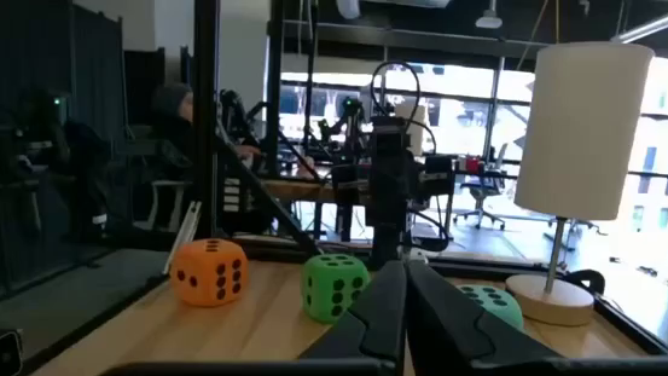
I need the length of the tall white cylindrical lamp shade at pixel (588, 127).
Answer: Maybe 23.8 cm.
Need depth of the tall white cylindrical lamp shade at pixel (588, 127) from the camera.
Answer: Roughly 53.9 cm from the viewpoint.
